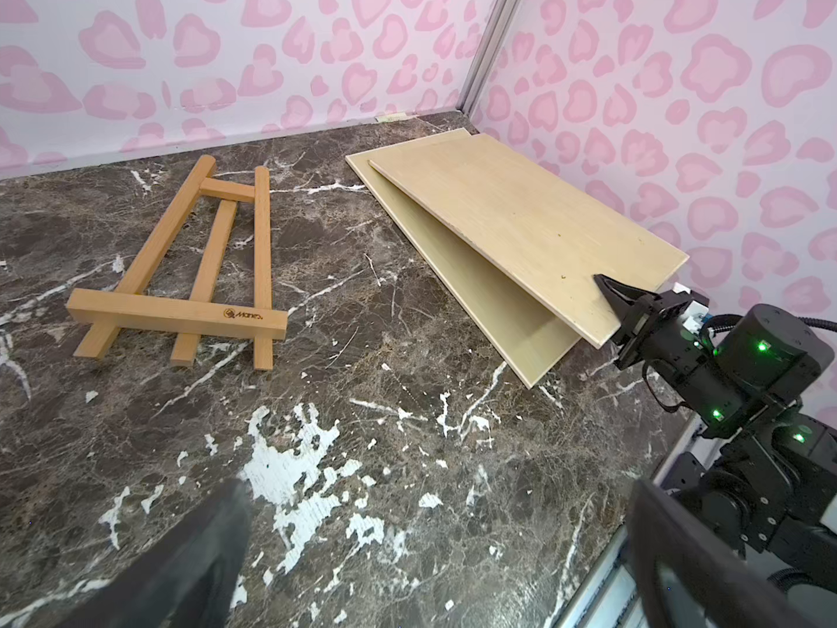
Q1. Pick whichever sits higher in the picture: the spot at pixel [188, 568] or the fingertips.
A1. the fingertips

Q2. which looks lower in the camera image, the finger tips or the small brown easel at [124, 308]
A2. the finger tips

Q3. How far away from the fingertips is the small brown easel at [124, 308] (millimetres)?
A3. 407

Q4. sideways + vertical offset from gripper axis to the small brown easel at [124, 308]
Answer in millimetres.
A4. left: 297, then down: 106

